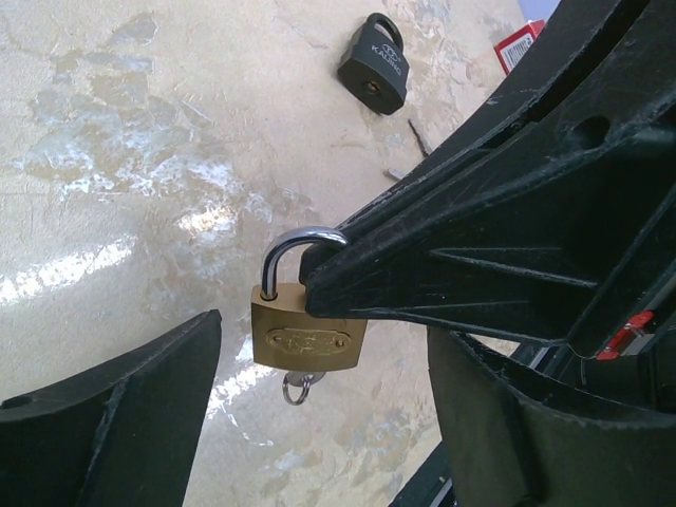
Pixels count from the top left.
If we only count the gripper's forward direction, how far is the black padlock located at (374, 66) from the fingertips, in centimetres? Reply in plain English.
For the fingertips to be even with the black padlock located at (374, 66), the arm must advance 22.6 centimetres.

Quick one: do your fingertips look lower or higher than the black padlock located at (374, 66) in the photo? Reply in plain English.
The fingertips are lower in the photo.

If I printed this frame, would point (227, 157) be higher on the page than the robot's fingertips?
Yes.

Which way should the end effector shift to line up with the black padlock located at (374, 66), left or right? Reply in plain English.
To line up with the black padlock located at (374, 66), the gripper must shift right.

